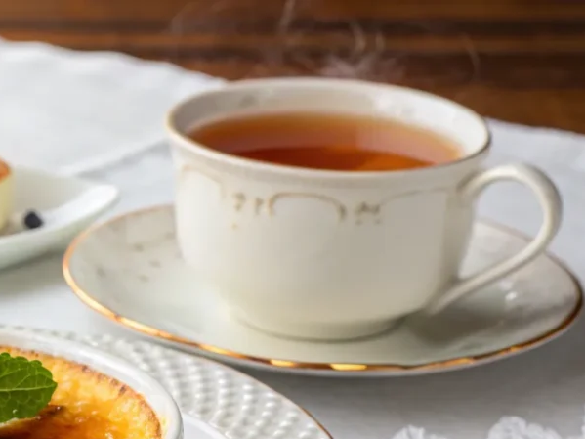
Query: So is the white teacup further from the camera than 1200 millimeters, would you say?
Result: Nope.
Query: Find the real distance, not the image one, between the white teacup at pixel (338, 213) and the white saucer at pixel (203, 323). In millimeters, please. Roughly is fine.
Result: 61 millimeters.
Query: Estimate the extra distance from the camera to the spot at pixel (508, 198) compared with the spot at pixel (291, 300). In millimeters, please. Roughly is fine.
Result: 163 millimeters.
Query: Find the depth of the white saucer at pixel (203, 323). In millimeters, please. Roughly is fine.
Result: 579 millimeters.
Query: Tell me how far into the scene the spot at pixel (293, 147) sits, measured from the camera. In millimeters, please. Roughly is fine.
Result: 593 millimeters.
